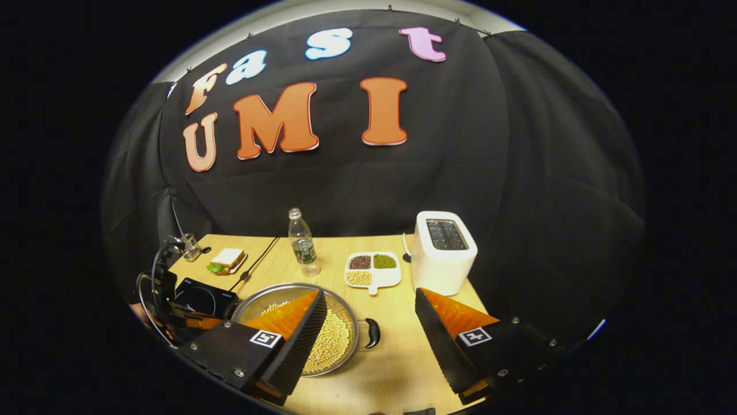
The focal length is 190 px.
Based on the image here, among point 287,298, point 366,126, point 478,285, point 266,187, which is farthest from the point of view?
point 478,285

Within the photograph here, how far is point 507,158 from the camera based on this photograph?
0.556 metres

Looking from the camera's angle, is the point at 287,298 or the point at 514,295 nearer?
the point at 287,298

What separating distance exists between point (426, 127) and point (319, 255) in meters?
0.603

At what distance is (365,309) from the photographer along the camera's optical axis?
0.380 m

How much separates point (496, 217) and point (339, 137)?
28.62 inches

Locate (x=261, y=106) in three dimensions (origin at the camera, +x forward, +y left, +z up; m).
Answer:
(0.447, 0.346, 0.452)

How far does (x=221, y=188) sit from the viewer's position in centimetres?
62.9

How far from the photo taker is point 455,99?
461mm

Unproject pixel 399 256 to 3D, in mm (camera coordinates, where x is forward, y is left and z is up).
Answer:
(565, -106, -108)

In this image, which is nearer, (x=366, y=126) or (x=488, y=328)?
(x=488, y=328)

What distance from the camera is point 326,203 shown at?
2.323ft

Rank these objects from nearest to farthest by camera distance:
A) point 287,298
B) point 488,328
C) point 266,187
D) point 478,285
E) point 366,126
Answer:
point 488,328, point 287,298, point 366,126, point 266,187, point 478,285

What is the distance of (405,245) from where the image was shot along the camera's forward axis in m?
0.609

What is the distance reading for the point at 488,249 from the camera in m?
0.743

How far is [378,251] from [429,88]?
2.135 ft

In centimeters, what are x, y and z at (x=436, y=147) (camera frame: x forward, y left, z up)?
(58.3, -25.4, 30.9)

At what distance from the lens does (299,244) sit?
0.431m

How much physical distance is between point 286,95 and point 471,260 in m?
0.719

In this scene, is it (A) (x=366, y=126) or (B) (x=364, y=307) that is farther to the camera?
(A) (x=366, y=126)

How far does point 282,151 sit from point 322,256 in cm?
43.1

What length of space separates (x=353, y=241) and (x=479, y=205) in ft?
1.794

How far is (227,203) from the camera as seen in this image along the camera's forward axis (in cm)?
67.5
